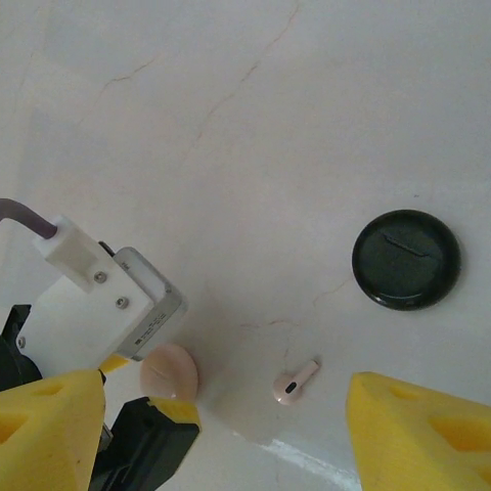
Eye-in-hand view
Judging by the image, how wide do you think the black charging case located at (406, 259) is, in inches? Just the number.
2
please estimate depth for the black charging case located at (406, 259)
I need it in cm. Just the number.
19
